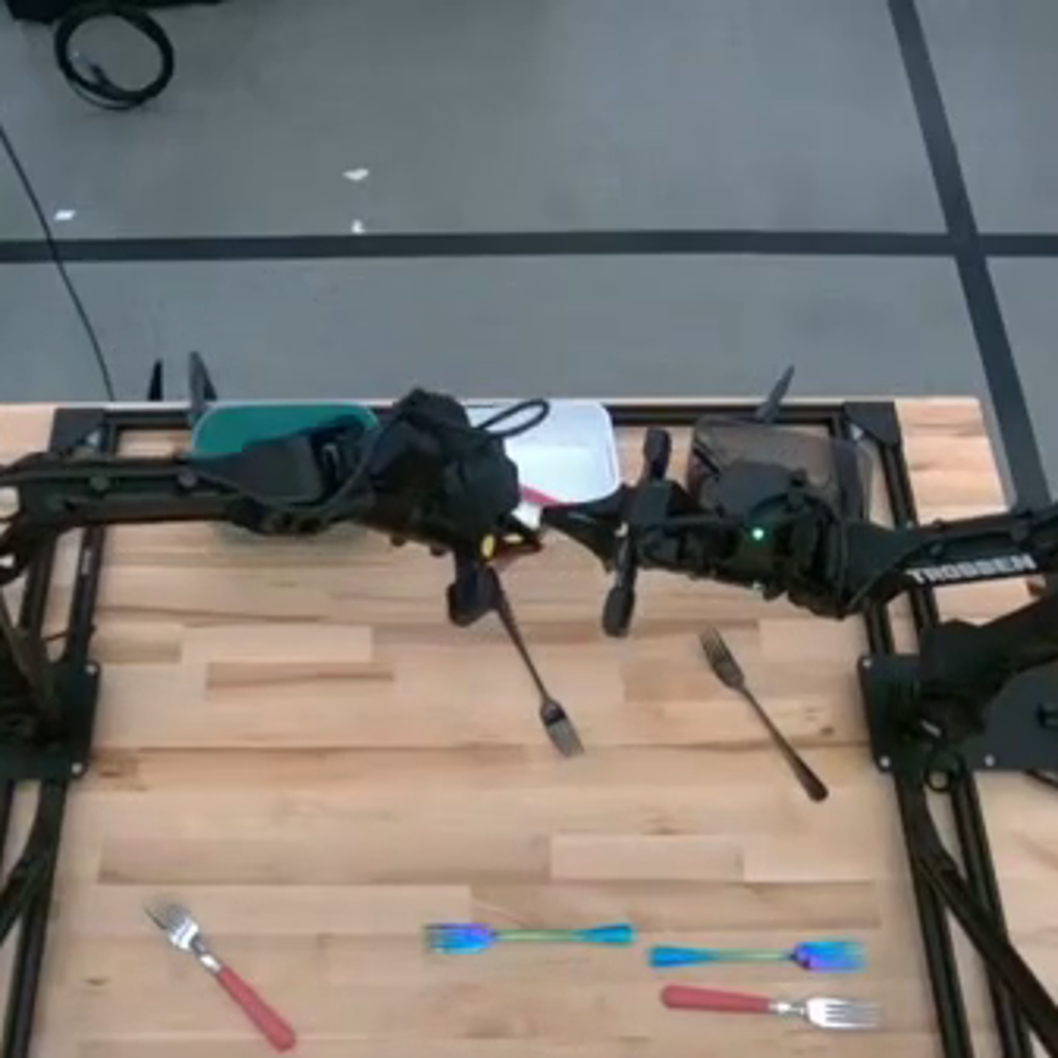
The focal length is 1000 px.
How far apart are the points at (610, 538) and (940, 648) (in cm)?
32.5
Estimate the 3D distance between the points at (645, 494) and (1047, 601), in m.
0.34
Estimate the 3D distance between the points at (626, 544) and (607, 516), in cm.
3.6
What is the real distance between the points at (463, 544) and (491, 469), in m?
0.08
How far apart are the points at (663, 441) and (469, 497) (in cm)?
18.3
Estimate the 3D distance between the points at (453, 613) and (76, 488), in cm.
31.6
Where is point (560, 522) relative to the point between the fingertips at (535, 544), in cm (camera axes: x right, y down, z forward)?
1.9, -1.9, -4.5
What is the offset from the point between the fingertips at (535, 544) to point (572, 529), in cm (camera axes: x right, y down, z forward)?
3.0, -1.3, -5.1
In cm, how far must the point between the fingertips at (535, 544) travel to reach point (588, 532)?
7.3
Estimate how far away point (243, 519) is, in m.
0.77
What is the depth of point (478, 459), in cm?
83.3
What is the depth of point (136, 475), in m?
0.71
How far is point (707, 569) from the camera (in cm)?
84.8
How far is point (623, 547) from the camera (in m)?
0.87
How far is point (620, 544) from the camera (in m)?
0.87
